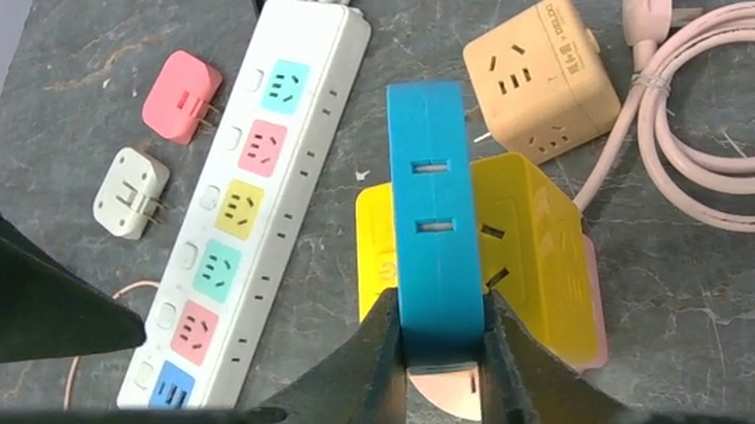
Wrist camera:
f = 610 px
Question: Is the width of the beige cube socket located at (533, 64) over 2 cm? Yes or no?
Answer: yes

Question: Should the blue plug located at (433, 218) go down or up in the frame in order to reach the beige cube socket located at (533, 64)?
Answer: up

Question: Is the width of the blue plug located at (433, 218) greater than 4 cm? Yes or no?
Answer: no

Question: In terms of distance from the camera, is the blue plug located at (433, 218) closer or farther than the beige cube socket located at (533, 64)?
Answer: closer

